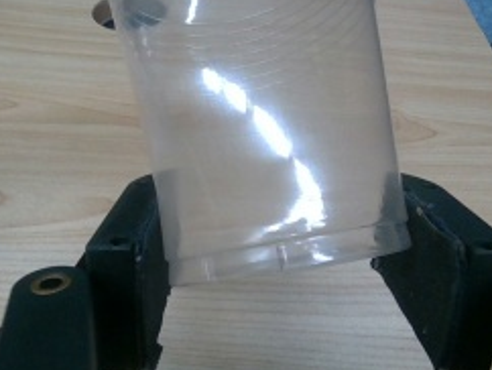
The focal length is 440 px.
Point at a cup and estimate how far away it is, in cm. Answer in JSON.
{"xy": [247, 19], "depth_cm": 7.5}
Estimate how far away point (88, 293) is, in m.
0.065
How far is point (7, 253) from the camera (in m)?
0.182
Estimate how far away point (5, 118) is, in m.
0.232
